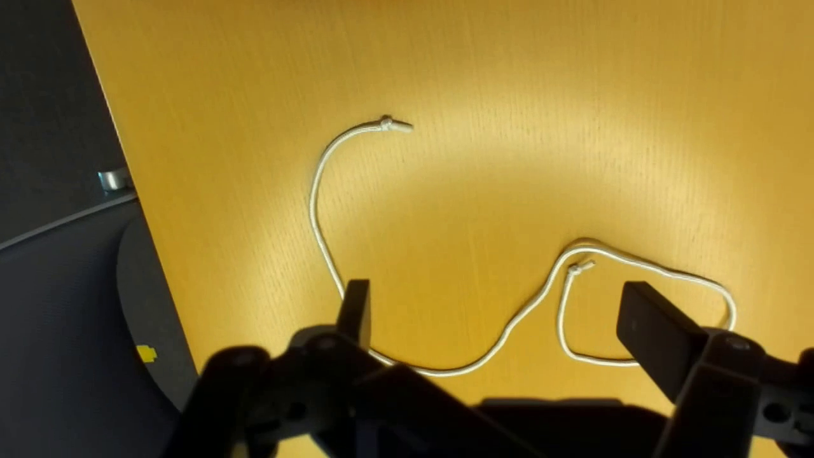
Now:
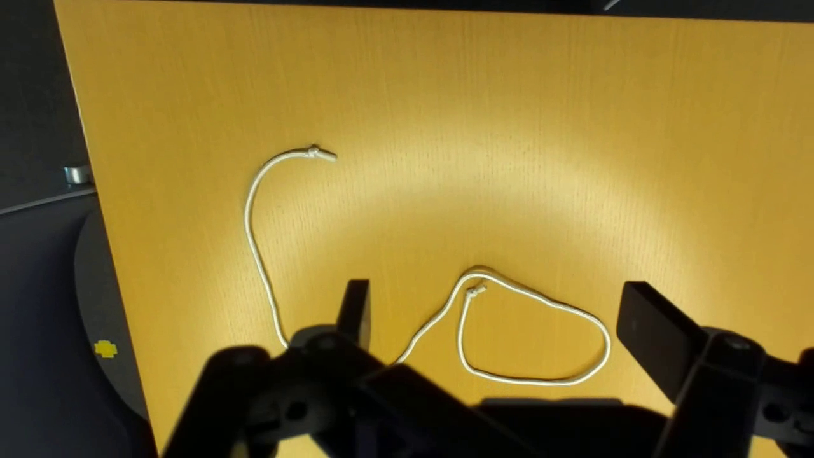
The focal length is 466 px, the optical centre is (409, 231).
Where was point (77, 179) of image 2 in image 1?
[114, 185]
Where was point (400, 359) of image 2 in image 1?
[495, 348]
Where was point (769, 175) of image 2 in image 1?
out of view
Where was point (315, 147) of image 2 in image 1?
[388, 119]
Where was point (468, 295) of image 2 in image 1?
[570, 273]
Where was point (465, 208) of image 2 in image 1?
[567, 172]
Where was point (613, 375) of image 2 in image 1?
hidden
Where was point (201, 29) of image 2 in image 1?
out of view
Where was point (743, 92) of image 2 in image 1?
out of view
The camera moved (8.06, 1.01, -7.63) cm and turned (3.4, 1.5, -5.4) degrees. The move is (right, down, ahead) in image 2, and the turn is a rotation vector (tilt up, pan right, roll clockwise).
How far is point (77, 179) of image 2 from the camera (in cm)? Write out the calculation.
Same point in image 1: (114, 185)
Lens distortion: small
Corrected for the turn = (114, 185) rotated by (-3.4, -1.5, 5.4) degrees = (103, 184)
Shift in x = 103 - 77 = 26 px
Pixels from centre = 103 - 409 = -306 px
Depth = (focal length * move right - pixels from centre * move ahead) / shift = (466 * 8.06 - (-306) * (-7.63)) / 26 = (3755.96 - 2334.78) / 26 = 1421.18 / 26 = 54.7 cm
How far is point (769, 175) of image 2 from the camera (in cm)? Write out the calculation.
Same point in image 1: out of view, so can't triangulate
Depth ≈ 51.0 cm
